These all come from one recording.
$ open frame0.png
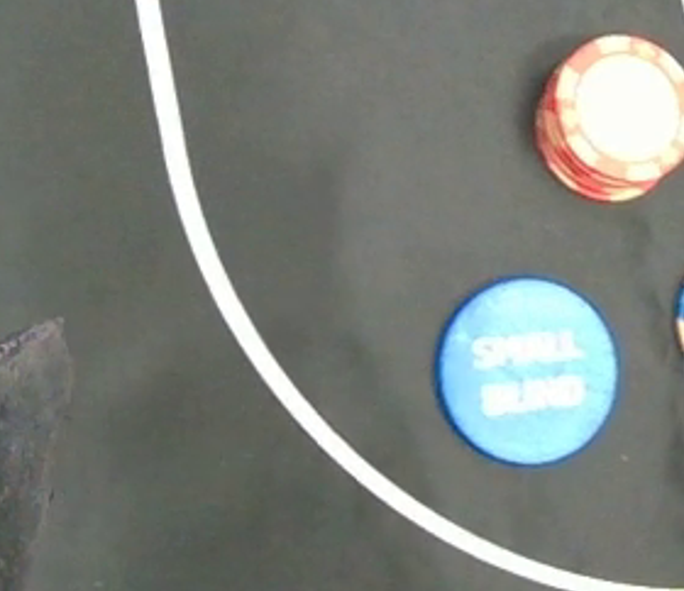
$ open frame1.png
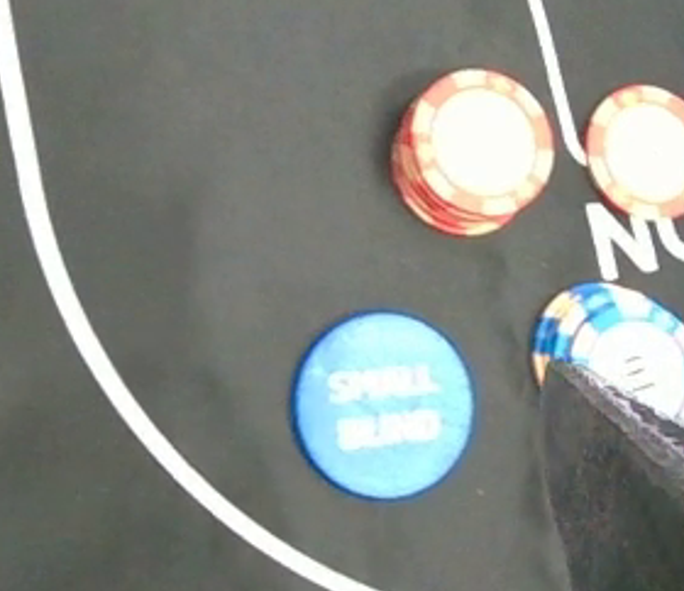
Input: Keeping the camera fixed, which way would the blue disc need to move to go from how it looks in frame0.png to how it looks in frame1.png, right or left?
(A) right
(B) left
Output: (B)
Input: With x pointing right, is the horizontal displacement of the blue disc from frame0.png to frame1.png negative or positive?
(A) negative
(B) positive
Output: (A)
